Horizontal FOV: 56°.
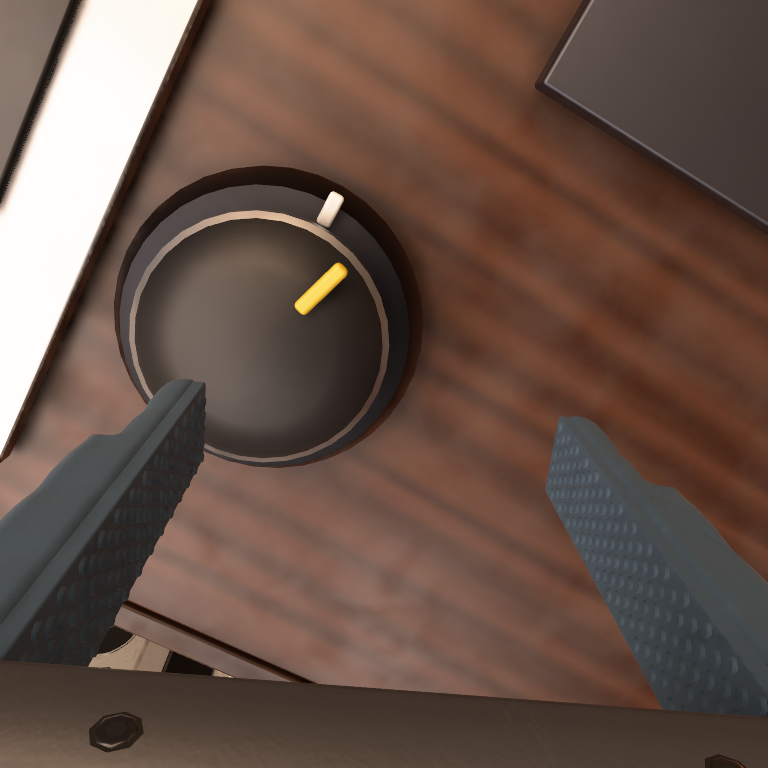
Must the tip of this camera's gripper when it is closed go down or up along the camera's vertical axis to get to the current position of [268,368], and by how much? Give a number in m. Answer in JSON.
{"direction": "up", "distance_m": 0.021}

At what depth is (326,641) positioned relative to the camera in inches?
15.04

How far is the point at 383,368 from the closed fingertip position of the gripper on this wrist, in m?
0.087

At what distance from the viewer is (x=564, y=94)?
0.287m

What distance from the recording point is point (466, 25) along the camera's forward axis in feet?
0.966

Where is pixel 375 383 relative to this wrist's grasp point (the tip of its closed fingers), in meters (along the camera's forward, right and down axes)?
(0.085, -0.002, -0.016)

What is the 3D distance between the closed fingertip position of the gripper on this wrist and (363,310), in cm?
8.3

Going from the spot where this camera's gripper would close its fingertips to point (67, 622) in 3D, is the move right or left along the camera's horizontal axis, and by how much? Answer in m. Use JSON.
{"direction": "left", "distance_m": 0.047}

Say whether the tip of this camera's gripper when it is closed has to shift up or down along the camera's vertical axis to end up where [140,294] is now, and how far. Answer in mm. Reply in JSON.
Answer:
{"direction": "up", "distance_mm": 50}

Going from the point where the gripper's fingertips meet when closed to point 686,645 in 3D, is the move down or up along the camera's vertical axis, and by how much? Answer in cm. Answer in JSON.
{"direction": "down", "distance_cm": 2.8}

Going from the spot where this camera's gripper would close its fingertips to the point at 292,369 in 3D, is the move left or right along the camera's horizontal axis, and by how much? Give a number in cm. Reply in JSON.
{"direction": "left", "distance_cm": 3.4}

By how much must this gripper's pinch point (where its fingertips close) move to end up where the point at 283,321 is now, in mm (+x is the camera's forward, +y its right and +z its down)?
(64, -37, -39)

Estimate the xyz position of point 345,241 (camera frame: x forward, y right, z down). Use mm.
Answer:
(290, -16, -58)

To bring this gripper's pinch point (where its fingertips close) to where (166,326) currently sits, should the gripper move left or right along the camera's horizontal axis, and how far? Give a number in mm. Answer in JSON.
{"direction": "left", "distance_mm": 82}

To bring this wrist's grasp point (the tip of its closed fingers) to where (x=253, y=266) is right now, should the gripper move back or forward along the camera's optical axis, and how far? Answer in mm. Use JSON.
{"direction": "forward", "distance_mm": 59}

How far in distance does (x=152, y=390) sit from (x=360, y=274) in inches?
3.78

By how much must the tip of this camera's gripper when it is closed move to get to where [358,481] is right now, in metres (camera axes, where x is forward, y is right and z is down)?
(0.147, -0.012, 0.033)

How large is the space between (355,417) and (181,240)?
9.8 cm

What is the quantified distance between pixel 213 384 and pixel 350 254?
0.240 ft

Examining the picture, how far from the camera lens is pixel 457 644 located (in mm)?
384
